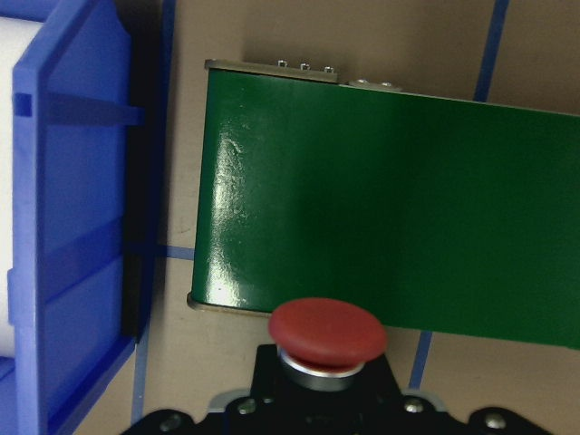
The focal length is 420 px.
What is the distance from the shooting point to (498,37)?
1.011 ft

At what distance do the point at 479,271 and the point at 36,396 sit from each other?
0.269m

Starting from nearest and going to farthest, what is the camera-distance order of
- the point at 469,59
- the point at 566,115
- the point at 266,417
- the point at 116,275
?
the point at 266,417
the point at 566,115
the point at 469,59
the point at 116,275

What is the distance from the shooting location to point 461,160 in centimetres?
25.9

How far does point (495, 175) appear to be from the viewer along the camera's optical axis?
0.855 ft

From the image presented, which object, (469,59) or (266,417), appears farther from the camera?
(469,59)

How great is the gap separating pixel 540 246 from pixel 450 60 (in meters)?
0.148

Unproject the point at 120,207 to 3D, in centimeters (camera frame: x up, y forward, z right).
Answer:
(0.9, 32.7, -13.4)

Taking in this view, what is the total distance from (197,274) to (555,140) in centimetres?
24.0

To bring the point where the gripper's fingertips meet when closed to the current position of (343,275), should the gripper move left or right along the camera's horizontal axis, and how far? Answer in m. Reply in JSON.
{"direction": "right", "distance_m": 0.021}

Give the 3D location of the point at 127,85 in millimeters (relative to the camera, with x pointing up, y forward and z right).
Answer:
(100, 315, -124)

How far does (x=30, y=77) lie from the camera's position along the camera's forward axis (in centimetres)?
18.8

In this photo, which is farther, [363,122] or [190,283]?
[190,283]

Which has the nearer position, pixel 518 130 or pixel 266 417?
pixel 266 417

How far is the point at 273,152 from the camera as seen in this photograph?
26.1 centimetres

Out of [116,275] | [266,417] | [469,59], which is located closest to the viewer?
[266,417]

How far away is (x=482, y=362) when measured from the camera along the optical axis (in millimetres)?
362

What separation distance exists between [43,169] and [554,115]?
0.284m

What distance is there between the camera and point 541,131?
0.254 m

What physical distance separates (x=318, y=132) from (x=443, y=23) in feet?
0.459

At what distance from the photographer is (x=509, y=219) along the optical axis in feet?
0.873

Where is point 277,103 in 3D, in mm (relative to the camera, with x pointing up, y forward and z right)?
(70, 255, -9)

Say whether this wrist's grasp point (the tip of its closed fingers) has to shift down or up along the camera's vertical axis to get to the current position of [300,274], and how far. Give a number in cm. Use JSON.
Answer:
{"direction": "up", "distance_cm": 2.1}

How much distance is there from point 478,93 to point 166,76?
0.236 m

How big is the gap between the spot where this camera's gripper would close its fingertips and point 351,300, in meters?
0.121

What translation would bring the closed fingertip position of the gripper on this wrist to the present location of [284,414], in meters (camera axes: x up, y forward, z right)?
(0.006, -0.051, -0.015)

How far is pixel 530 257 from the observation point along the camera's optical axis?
0.887 feet
